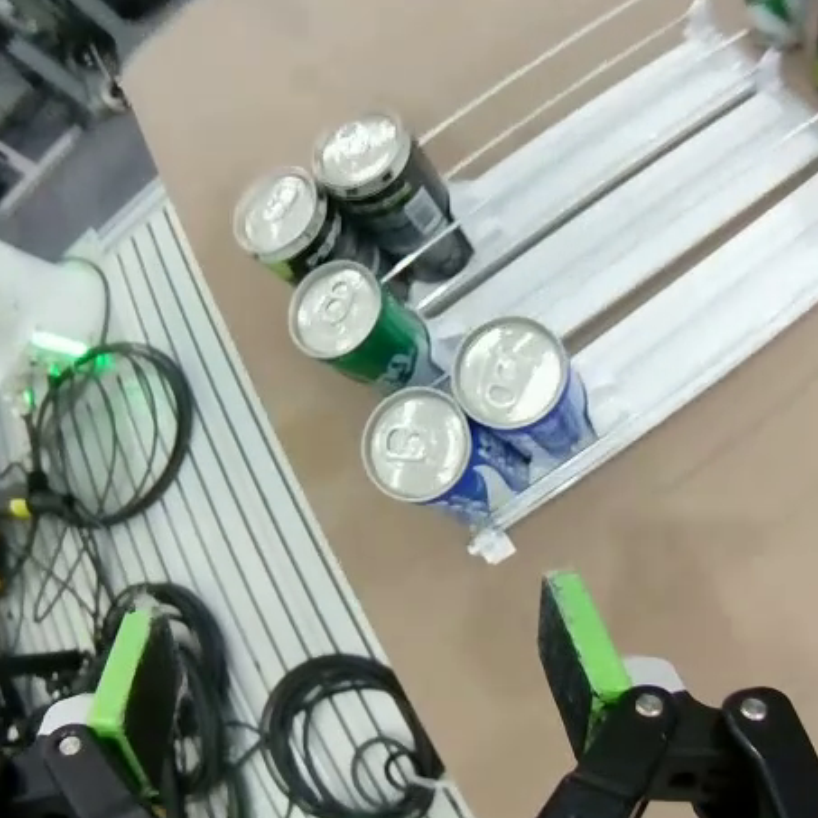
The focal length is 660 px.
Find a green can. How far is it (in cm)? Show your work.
Position in the image: (351, 325)
Endpoints: (335, 367), (396, 300)
Apparent span = sqrt((396 - 335)^2 + (367 - 300)^2) = 91 px
True span ≈ 4.5 cm
Distance = focal length * true span / apparent span = 660 * 4.5 / 91 = 32.6 cm
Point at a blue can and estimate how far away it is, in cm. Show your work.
Position in the image: (427, 455)
Endpoints: (407, 501), (470, 423)
Apparent span = sqrt((470 - 407)^2 + (501 - 423)^2) = 100 px
True span ≈ 4.4 cm
Distance = focal length * true span / apparent span = 660 * 4.4 / 100 = 29.0 cm
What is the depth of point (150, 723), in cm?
10.6
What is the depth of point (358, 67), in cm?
53.4
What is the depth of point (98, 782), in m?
0.08
